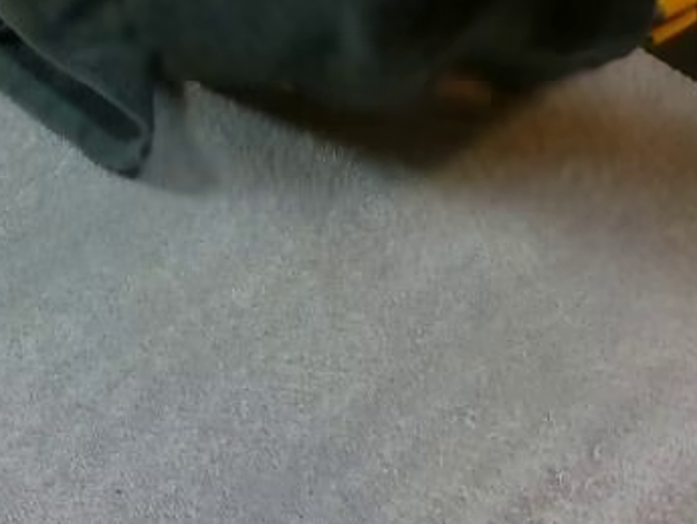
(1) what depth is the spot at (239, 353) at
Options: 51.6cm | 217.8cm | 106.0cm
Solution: 51.6cm
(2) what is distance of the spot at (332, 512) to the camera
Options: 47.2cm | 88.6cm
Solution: 47.2cm
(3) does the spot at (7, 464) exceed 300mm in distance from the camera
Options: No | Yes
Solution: Yes
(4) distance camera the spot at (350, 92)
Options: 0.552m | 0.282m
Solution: 0.552m
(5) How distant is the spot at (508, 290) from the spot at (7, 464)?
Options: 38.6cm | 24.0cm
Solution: 24.0cm
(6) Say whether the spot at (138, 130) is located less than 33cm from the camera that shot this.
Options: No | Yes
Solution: No
